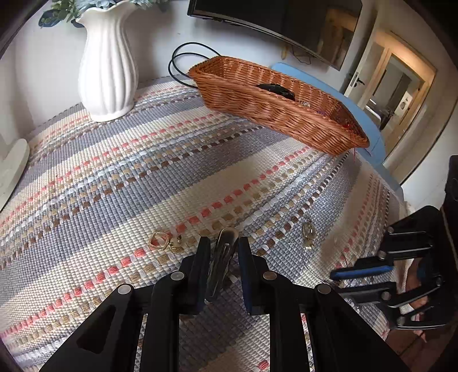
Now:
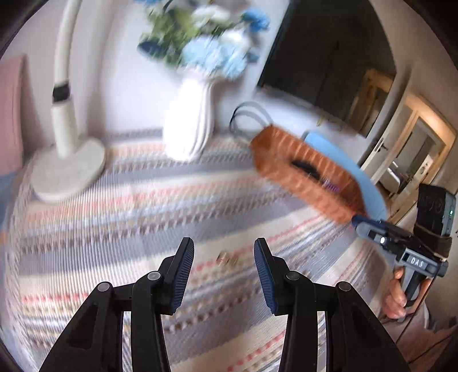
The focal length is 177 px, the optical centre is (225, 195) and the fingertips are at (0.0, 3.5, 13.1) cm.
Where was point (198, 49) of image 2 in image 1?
out of view
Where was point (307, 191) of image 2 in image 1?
[282, 117]
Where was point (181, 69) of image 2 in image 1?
[78, 16]
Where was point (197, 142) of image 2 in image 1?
[117, 92]
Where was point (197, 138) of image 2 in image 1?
[115, 88]
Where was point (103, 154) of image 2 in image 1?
[25, 148]
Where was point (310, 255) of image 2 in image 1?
[306, 205]
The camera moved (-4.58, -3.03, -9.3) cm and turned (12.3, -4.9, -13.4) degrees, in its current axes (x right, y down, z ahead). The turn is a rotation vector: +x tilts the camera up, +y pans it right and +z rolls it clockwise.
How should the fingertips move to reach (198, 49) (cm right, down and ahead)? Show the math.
Same point in image 1: out of view, so can't triangulate
Depth ≈ 17.6 cm
Right of the camera ≈ -3.5 cm
Down from the camera ≈ -19.7 cm
Offset = (right, down, depth) - fingertips = (-3.5, -19.7, 17.6) - (0.0, 3.5, 13.1) = (-3.5, -23.2, 4.5) cm
Between the fingers? no
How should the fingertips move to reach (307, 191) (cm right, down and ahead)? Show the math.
Same point in image 1: (282, 117)
Lens distortion: too large to triangulate
Depth ≈ 32.0 cm
Right of the camera ≈ 16.0 cm
Down from the camera ≈ -0.9 cm
Offset = (right, down, depth) - fingertips = (16.0, -0.9, 32.0) - (0.0, 3.5, 13.1) = (16.0, -4.4, 18.9) cm
Between the fingers? no
